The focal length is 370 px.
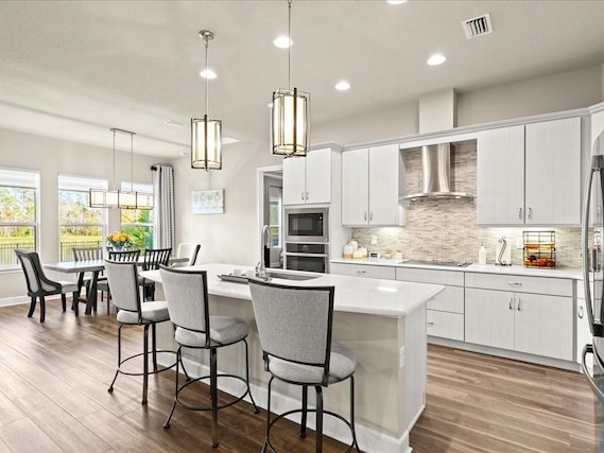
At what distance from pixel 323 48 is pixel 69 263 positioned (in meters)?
4.95

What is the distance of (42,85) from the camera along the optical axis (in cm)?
415

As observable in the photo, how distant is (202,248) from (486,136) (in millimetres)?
5743

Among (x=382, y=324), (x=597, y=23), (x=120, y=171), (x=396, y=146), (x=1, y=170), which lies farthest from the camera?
(x=120, y=171)

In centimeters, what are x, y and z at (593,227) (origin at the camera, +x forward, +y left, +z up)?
(181, -145, -1)

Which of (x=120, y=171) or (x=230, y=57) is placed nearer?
(x=230, y=57)

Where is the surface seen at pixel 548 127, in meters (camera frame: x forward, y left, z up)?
(3.57, -2.40, 0.96)

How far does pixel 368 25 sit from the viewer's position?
293 cm

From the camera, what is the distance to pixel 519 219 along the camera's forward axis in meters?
3.74

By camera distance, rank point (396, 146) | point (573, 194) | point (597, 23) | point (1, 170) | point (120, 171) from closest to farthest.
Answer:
1. point (597, 23)
2. point (573, 194)
3. point (396, 146)
4. point (1, 170)
5. point (120, 171)

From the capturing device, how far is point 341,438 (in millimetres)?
2235

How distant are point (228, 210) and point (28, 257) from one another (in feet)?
10.7

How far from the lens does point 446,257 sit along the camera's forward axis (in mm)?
4479

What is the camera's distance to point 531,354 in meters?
3.48

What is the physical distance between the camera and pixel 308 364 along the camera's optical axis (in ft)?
5.73

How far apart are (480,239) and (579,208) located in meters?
1.03

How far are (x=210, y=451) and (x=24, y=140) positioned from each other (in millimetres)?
6463

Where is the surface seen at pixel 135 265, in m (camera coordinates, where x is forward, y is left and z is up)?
(2.60, 1.17, -0.28)

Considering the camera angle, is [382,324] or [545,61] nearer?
[382,324]

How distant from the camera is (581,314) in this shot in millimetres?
3175

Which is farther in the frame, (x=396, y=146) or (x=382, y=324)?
(x=396, y=146)

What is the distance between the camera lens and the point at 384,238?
4.99 m

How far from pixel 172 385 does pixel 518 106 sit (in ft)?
14.6
